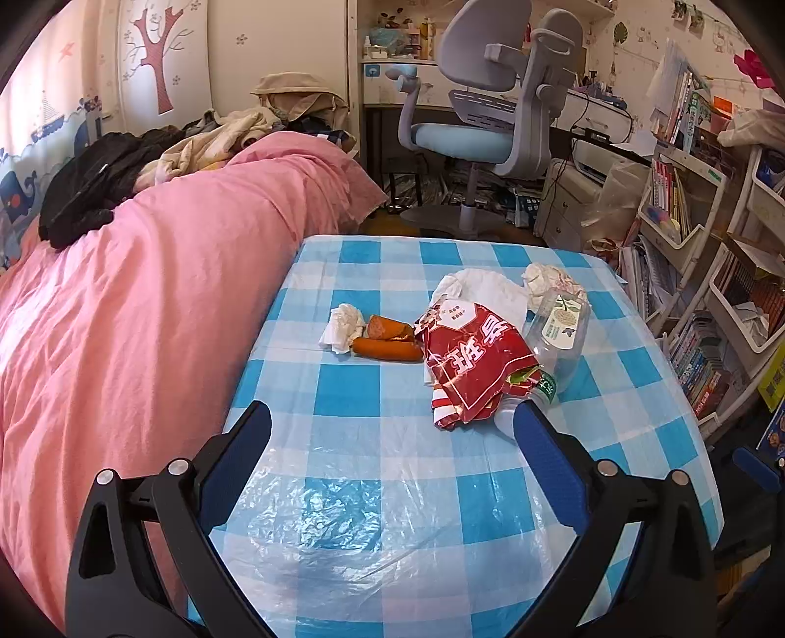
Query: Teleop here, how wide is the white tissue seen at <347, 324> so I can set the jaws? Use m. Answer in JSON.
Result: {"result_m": 0.034}
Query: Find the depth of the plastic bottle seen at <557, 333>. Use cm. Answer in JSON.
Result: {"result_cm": 23.5}
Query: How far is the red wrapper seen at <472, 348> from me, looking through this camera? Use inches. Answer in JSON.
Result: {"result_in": 9.9}
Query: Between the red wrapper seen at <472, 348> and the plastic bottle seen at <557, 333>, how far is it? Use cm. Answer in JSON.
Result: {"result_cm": 7.8}
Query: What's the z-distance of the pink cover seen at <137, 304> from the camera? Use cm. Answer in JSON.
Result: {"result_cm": 25.3}
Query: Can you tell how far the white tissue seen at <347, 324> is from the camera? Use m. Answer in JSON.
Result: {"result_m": 0.294}
